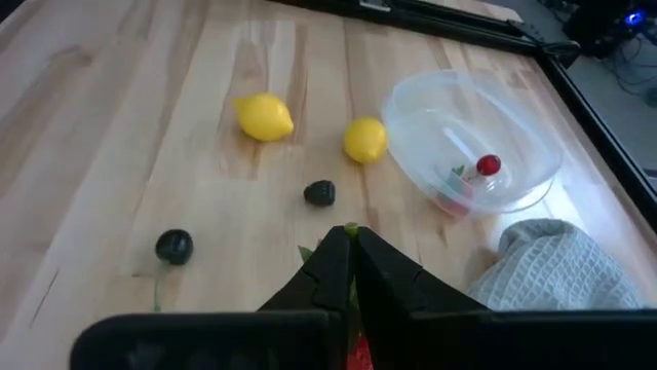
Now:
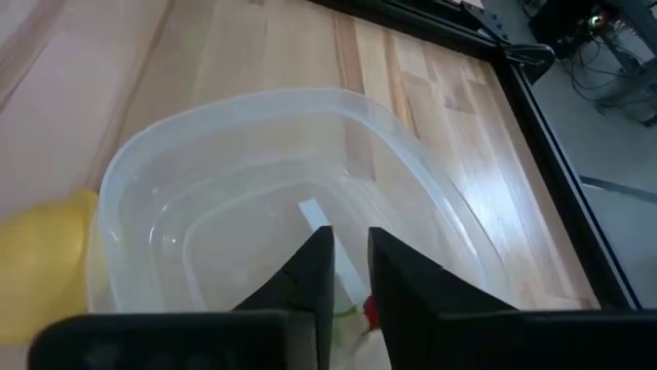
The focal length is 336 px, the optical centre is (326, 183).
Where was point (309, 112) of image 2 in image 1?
[443, 83]
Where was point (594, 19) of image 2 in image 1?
[631, 16]
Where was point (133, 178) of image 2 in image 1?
[391, 105]
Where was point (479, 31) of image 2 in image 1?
[523, 37]
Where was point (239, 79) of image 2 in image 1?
[391, 75]
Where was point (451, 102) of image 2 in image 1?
[510, 82]
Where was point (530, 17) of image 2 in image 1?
[562, 22]
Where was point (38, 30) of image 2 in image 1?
[299, 57]
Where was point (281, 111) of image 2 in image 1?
[433, 82]
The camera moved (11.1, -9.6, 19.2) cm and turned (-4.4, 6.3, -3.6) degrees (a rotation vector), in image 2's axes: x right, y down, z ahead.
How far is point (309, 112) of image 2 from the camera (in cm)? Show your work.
In image 1: (443, 83)
Lens distortion: small
Without the rotation = (443, 83) rotated by (4.4, -6.3, 3.6) degrees = (412, 64)
Parallax in x = 412 − 309 = 103 px
Pixels from centre = 412 − 326 = 86 px
Depth = (focal length × move right − pixels from centre × move ahead) / parallax = (336 × 11.1 − 86 × 19.2) / 103 = (3729.6 − 1651.2) / 103 = 2078.4 / 103 = 20.2 cm
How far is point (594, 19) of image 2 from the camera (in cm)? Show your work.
In image 1: (631, 16)
Lens distortion: small
Without the rotation = (631, 16) rotated by (4.4, -6.3, 3.6) degrees = (589, 17)
Parallax in x = 589 − 594 = -5 px, too small to triangulate
Depth by eye ≈ 260.2 cm
